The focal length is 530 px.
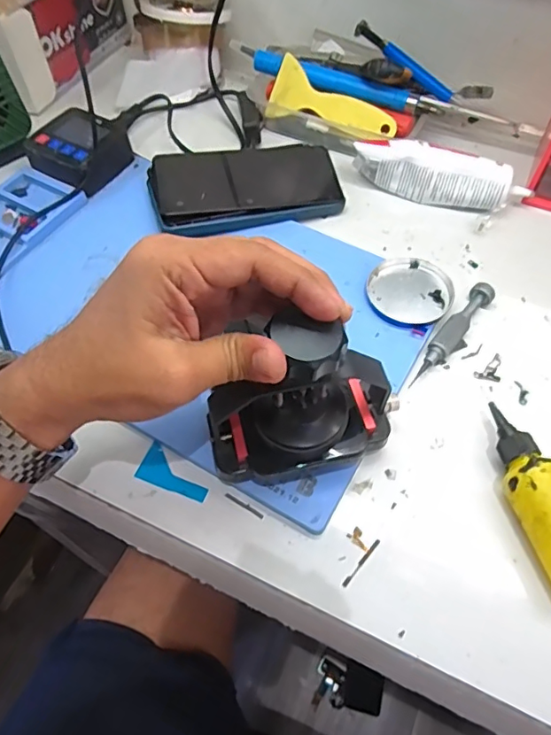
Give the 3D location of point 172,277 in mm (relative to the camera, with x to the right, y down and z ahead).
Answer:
(-46, -40, 234)

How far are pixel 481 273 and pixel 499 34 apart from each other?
222 millimetres

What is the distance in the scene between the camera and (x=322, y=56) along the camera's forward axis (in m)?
0.53

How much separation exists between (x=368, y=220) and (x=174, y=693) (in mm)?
428

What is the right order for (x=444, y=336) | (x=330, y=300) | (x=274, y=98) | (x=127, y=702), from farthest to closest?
1. (x=274, y=98)
2. (x=127, y=702)
3. (x=444, y=336)
4. (x=330, y=300)

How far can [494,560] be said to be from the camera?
309 mm

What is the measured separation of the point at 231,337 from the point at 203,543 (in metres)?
0.13

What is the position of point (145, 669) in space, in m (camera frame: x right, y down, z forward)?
(-0.109, 0.253, 0.443)

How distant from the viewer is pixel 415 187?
464 millimetres

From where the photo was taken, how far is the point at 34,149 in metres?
0.46

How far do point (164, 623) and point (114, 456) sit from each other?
0.684ft

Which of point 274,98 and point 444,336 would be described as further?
point 274,98

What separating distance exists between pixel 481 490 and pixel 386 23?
44.2 cm

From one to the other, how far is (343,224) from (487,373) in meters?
0.18

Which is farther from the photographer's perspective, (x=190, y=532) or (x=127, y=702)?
(x=127, y=702)

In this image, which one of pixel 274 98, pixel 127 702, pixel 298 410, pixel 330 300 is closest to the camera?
pixel 330 300

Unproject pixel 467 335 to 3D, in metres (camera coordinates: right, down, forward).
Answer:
(0.143, -0.024, 0.395)

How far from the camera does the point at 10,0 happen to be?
490 millimetres

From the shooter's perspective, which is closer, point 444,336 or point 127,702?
point 444,336

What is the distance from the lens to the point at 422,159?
1.474ft

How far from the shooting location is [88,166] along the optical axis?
0.45 metres

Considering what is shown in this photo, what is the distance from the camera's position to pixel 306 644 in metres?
0.95

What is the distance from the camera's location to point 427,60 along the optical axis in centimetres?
50.3
